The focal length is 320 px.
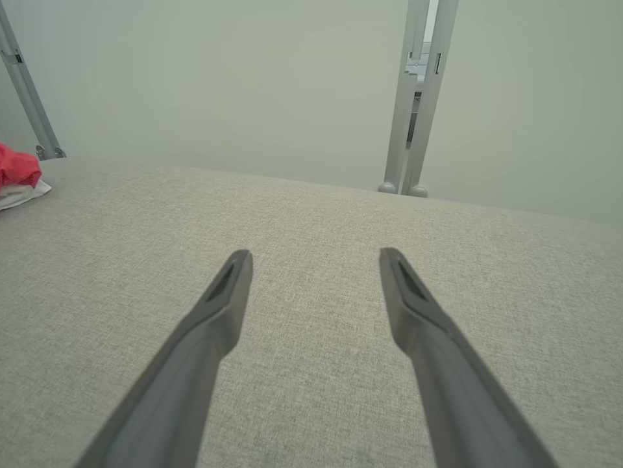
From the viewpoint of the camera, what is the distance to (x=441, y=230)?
13.56 inches

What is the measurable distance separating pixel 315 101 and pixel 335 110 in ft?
0.154

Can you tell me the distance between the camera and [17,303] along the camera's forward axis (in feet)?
0.810

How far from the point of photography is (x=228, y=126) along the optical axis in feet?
2.509

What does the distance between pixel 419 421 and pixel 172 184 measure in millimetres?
393

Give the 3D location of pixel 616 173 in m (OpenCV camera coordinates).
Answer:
(0.586, -0.117, 0.606)

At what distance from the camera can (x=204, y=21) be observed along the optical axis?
0.650 meters

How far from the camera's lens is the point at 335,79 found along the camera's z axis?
65.1 cm

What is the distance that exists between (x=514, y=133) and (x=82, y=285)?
0.728 m

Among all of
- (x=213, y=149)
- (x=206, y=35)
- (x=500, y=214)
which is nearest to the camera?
(x=500, y=214)

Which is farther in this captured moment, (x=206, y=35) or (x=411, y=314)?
(x=206, y=35)

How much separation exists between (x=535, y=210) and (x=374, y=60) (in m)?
0.467

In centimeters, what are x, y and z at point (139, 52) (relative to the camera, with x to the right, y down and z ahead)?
(-40.0, -42.2, 72.0)

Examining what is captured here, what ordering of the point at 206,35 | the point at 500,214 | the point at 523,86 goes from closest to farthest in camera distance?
the point at 500,214 < the point at 523,86 < the point at 206,35

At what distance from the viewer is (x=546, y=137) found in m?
0.608

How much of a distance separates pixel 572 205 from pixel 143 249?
0.793m

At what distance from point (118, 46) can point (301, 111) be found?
465 millimetres

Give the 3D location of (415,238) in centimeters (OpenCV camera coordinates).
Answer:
(10.6, 0.5, 32.7)

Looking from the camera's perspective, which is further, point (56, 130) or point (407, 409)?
point (56, 130)

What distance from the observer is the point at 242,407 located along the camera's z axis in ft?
0.610

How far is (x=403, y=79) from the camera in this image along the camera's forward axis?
62.1 cm

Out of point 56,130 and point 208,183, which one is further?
point 56,130

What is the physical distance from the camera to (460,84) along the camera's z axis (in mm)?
601
